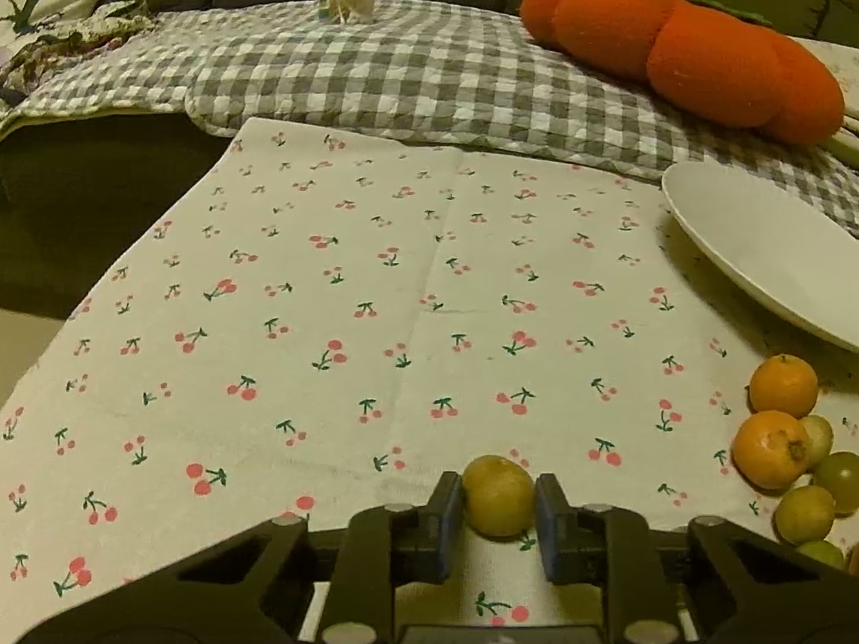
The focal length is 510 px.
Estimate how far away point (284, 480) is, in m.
0.171
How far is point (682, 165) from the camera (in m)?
0.335
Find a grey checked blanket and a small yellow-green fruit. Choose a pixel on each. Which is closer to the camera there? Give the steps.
Grey checked blanket: at (435, 74), depth ≈ 37.6 cm
Small yellow-green fruit: at (497, 487), depth ≈ 16.1 cm
Comparison: 16.1 < 37.6
Answer: small yellow-green fruit
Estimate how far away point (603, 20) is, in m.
0.371
